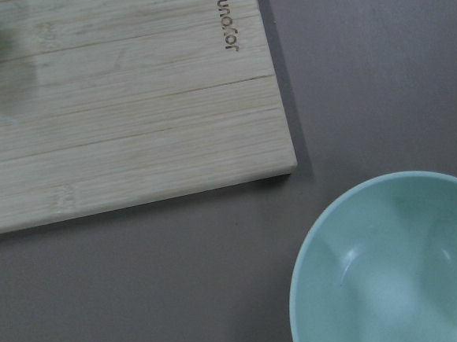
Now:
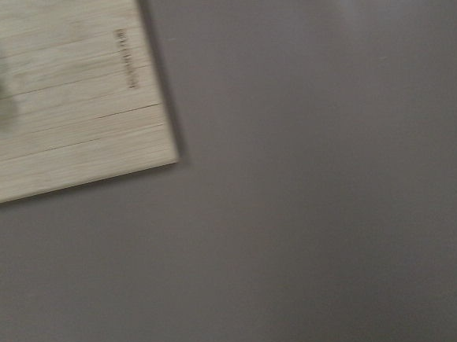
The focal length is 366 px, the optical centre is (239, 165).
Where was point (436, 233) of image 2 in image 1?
out of view
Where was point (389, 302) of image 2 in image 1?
out of view
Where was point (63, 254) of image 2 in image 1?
out of view
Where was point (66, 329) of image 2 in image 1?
out of view
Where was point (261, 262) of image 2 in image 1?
out of view
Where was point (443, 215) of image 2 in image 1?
out of view
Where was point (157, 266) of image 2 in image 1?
out of view
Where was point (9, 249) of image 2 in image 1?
out of view
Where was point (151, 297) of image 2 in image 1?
out of view
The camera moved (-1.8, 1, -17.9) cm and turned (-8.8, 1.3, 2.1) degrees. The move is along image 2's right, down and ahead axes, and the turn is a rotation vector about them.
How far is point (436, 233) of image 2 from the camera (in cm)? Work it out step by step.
Same point in image 1: out of view, so can't triangulate
Depth by eye ≈ 41.8 cm
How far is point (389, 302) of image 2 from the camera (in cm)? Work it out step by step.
Same point in image 1: out of view, so can't triangulate
Depth by eye ≈ 41.2 cm
